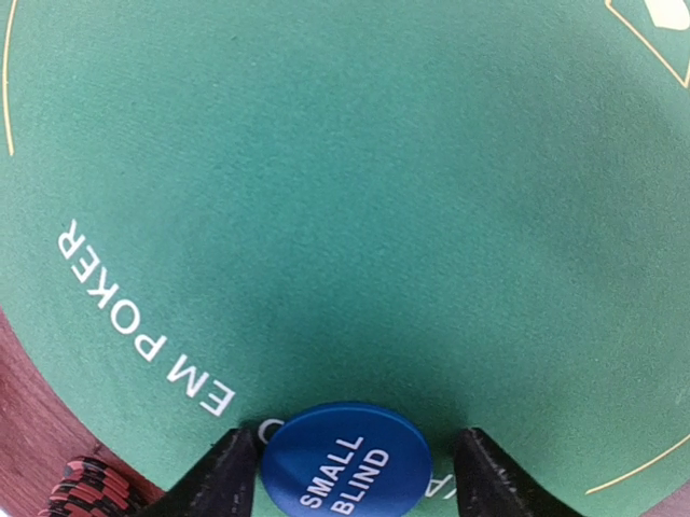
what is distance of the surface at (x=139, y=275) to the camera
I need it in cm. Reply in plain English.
From the lens, the surface at (x=139, y=275) is about 8.7 cm away.
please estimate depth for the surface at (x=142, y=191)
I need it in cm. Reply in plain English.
The picture puts the surface at (x=142, y=191) at a depth of 8.4 cm.
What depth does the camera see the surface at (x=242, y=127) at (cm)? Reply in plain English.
The surface at (x=242, y=127) appears at a camera distance of 8.3 cm.
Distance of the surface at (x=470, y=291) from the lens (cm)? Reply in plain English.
The surface at (x=470, y=291) sits 8.8 cm from the camera.
